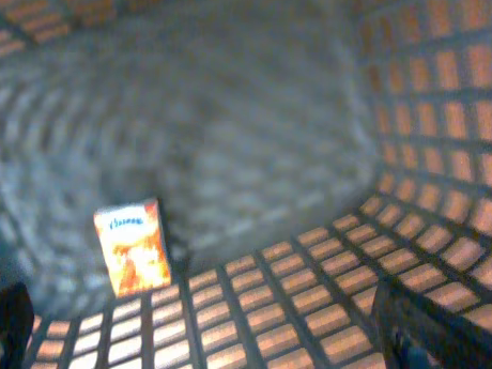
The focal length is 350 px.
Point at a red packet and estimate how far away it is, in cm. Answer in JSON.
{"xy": [126, 224], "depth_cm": 29.1}
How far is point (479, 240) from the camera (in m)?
0.226
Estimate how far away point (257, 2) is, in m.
0.287
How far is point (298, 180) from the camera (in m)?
0.327
